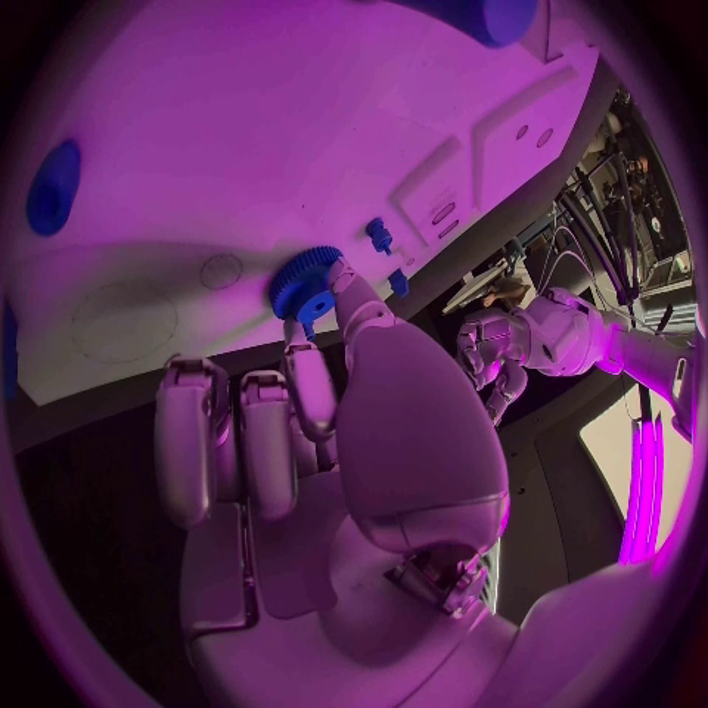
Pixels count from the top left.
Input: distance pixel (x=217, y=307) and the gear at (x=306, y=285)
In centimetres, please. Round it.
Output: About 6 cm.
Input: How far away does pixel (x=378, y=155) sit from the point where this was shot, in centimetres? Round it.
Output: 8 cm.
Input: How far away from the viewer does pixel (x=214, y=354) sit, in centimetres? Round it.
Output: Roughly 15 cm.
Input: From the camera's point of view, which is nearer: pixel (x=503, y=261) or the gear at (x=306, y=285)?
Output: Going with the gear at (x=306, y=285).
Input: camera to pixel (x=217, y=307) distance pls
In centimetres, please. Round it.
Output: Around 11 cm.
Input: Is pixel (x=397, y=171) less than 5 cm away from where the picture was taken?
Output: Nope
